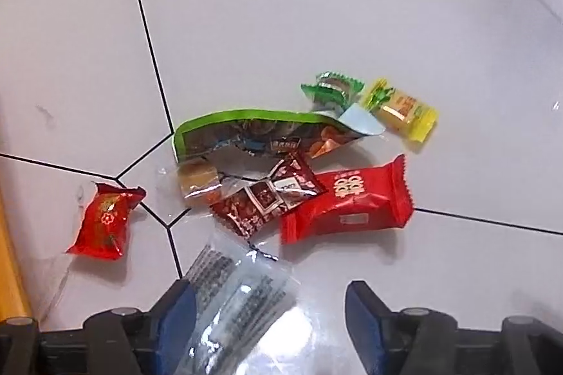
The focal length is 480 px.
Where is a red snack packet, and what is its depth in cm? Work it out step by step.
Position in the image: (361, 200)
Opposite edges: (294, 210), (407, 190)
Span in pixels = √((407 − 294)² + (210 − 190)²) = 115 px
True span ≈ 5.7 cm
Distance = focal length × true span / span in pixels = 480 × 5.7 / 115 = 23.8 cm
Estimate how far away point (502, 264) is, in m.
0.243
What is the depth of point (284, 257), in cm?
24.2
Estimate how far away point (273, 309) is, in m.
0.222
